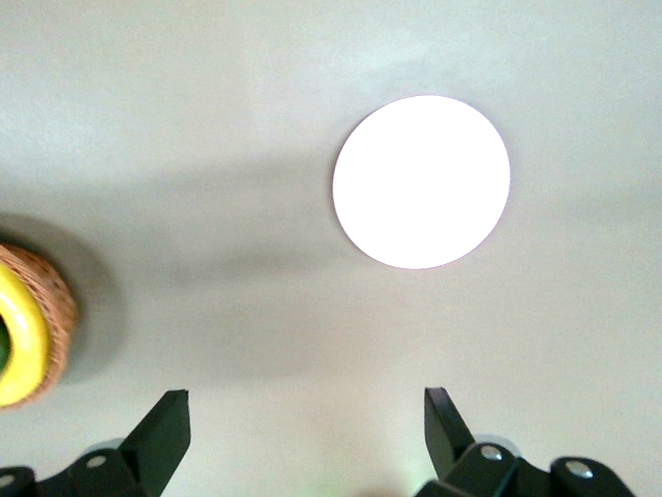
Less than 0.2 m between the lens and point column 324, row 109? No.
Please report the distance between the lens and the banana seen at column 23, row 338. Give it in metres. Around 0.460 m.
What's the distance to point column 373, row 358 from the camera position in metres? Around 0.557 m.
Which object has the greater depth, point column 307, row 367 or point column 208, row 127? Point column 307, row 367.
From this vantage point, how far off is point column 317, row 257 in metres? Around 0.510 m.
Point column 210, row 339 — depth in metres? Around 0.548 m.
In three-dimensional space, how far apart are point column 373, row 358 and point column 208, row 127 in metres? Around 0.367 m.
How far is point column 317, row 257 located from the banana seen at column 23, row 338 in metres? Around 0.355 m.
